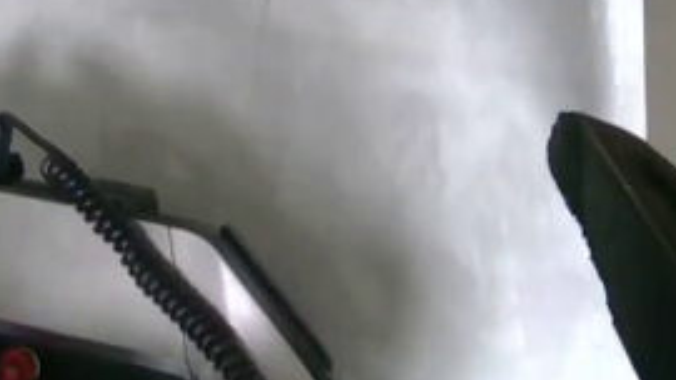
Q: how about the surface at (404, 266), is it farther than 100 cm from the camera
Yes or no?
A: no
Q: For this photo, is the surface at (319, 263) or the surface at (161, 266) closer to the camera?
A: Going with the surface at (161, 266).
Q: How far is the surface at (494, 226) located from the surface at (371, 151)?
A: Best guess: 13.0 cm.
